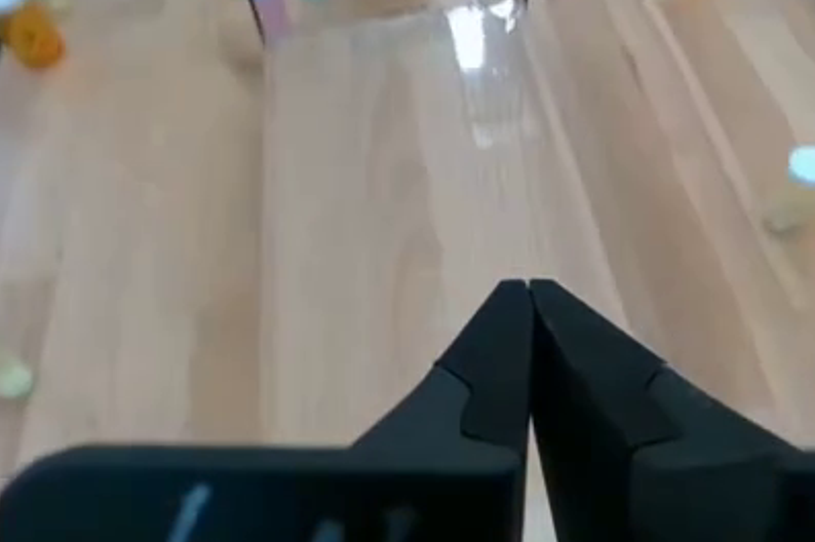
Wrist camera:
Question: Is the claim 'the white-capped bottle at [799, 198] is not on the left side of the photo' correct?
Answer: yes

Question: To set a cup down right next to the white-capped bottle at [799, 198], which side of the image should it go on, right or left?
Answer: right

